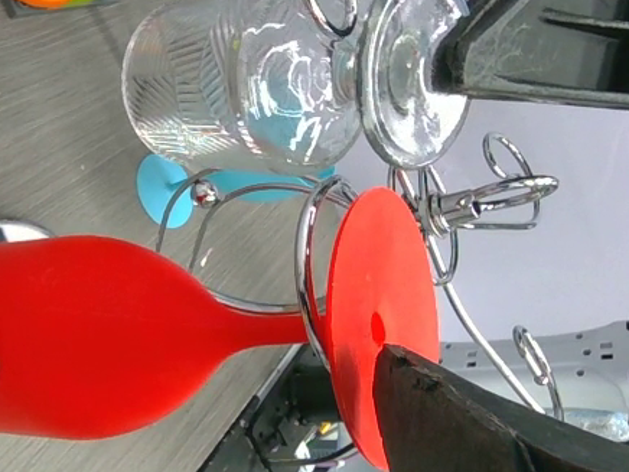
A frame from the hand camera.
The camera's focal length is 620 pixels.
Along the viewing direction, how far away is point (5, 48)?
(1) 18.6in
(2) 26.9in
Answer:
(1) 18.6in
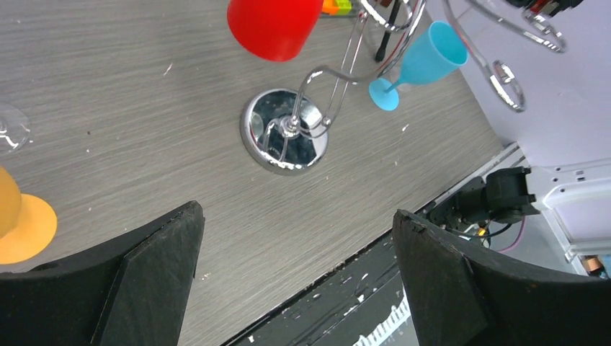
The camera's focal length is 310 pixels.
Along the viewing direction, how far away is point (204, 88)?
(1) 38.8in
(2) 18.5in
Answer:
(2) 18.5in
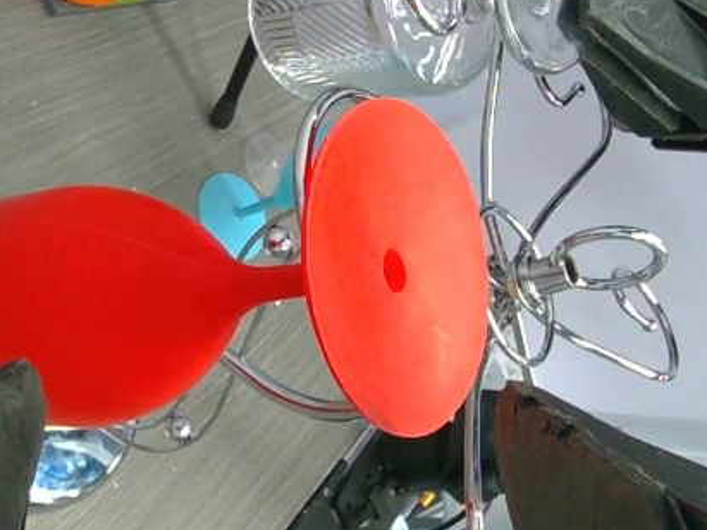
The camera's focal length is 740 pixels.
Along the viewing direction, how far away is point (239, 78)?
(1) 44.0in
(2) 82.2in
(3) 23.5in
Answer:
(3) 23.5in
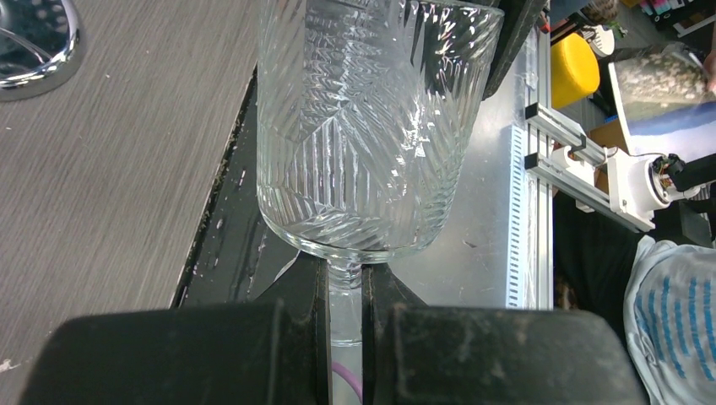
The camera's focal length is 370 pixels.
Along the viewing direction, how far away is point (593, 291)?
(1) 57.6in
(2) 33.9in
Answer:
(2) 33.9in
